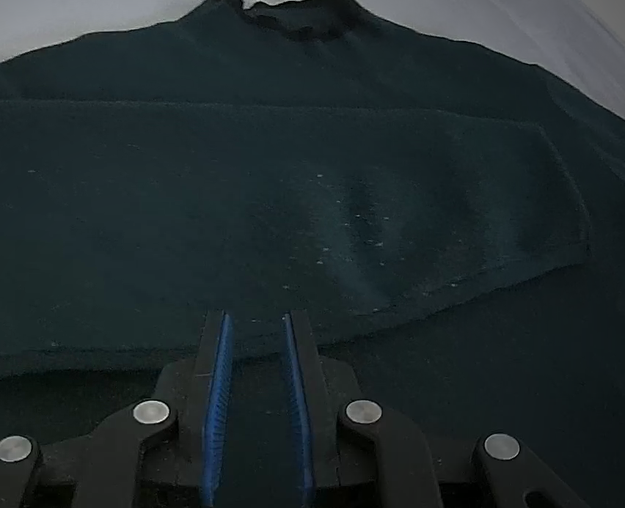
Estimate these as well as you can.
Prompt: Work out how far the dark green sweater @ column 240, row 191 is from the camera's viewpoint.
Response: Depth: 189 millimetres.

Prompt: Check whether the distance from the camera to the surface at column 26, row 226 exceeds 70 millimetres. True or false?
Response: True

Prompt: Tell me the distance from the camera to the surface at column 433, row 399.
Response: The depth is 169 millimetres.

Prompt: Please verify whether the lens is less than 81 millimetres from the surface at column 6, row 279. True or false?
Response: False

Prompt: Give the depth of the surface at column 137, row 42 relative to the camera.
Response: About 232 millimetres.

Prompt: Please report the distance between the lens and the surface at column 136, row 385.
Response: Around 145 millimetres.

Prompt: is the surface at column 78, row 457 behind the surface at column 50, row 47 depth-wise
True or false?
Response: False

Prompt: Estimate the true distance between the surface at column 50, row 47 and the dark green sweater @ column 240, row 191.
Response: I'd say 153 millimetres.

